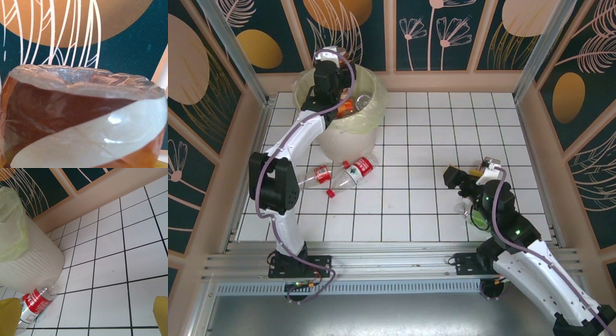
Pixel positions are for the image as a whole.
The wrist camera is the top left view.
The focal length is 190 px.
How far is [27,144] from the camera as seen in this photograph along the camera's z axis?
0.053 meters

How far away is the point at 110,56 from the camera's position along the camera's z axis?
284 mm

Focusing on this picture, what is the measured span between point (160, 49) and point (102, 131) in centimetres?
26.3

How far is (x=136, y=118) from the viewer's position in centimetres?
5.7

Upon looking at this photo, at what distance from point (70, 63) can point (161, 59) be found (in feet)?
0.447

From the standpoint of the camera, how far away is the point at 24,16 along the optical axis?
0.791 ft

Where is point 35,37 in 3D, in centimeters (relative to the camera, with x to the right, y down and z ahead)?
(-6.6, -6.4, 25.7)

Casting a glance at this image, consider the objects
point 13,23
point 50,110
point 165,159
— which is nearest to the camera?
point 50,110

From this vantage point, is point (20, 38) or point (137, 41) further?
point (137, 41)

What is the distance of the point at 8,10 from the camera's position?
236mm

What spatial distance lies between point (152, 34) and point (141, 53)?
30 mm

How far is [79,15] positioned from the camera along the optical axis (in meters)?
0.249

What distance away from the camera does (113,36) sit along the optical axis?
0.269 m

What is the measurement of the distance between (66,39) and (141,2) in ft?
0.343

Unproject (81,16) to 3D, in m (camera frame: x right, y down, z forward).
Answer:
(-0.003, -0.087, 0.250)

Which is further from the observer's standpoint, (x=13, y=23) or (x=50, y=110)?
(x=13, y=23)

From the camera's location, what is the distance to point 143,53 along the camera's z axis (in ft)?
0.943

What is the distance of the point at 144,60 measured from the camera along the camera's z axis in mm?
293

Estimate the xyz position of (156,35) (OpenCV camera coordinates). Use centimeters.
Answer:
(9.9, -6.6, 27.5)

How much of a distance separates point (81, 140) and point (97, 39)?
0.231 m

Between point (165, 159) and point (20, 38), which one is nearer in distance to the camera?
point (20, 38)

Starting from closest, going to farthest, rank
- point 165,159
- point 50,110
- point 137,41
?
point 50,110 → point 137,41 → point 165,159
